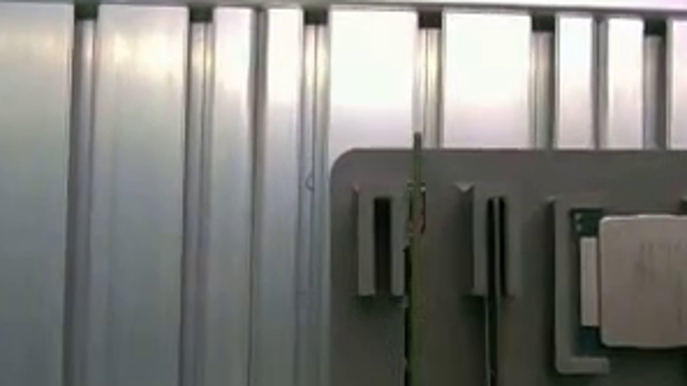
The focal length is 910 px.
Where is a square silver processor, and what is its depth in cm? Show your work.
Pixel: (655, 253)
Opposite edges: (655, 215), (658, 347)
Apparent size = sqrt((658 - 655)**2 + (347 - 215)**2) = 132 px
True size ~ 4.3 cm
Depth = focal length * true size / apparent size = 910 * 4.3 / 132 = 29.6 cm
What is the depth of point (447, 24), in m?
0.317
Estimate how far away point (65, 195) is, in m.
0.311
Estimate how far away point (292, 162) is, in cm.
31.4
